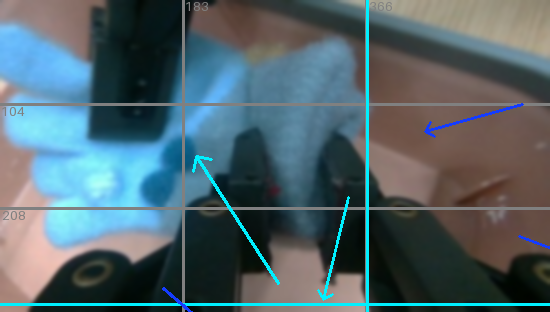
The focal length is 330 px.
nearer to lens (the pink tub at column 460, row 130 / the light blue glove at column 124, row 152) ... the light blue glove
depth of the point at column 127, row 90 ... 3.7 inches
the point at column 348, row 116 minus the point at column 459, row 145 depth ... -1.3 inches
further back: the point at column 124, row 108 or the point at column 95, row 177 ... the point at column 95, row 177
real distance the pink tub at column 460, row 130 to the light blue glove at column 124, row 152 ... 4.8 inches
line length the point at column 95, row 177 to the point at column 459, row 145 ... 5.5 inches
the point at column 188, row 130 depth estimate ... 4.0 inches
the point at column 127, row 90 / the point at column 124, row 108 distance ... 0.3 inches
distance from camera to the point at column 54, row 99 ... 4.3 inches
